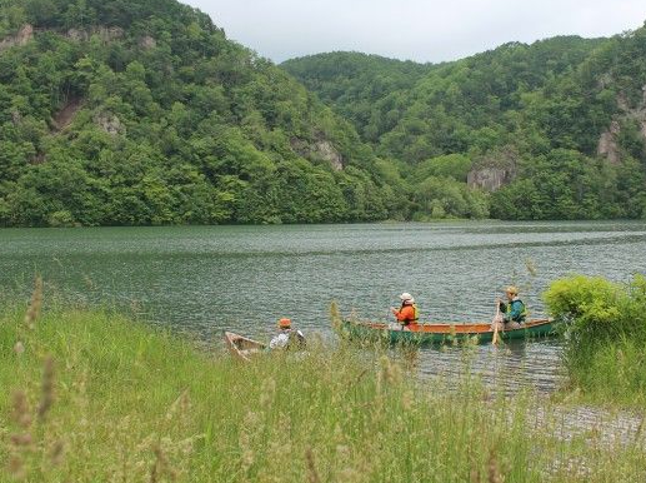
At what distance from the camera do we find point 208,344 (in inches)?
715

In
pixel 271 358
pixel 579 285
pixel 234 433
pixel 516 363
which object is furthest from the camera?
pixel 516 363

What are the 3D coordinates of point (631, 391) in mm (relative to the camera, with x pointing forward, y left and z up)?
(9162, -3816, -1847)

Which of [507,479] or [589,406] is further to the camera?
[589,406]

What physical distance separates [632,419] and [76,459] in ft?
18.5

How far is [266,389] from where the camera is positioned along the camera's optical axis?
3283mm

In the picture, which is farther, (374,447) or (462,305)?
(462,305)

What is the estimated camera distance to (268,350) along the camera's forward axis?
10.1 meters

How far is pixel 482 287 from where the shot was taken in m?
35.4

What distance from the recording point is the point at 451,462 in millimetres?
4143

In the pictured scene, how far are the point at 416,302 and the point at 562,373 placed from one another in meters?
17.9

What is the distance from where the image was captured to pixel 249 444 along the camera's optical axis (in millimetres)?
3835

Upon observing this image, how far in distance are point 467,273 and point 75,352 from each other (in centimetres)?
3899

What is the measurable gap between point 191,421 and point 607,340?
741 cm

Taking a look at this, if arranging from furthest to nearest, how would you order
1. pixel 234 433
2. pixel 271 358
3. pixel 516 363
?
pixel 516 363 > pixel 271 358 > pixel 234 433

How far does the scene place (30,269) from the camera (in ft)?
134

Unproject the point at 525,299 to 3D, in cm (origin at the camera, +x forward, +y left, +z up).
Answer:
(2584, -704, -202)

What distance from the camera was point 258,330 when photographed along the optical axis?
22.6 metres

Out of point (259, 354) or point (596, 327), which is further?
point (596, 327)

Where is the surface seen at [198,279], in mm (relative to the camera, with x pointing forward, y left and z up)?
(38559, 6273, -1901)

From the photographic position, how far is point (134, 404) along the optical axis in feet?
22.2

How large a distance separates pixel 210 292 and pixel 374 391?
90.5ft

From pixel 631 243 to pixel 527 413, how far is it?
67.4 meters
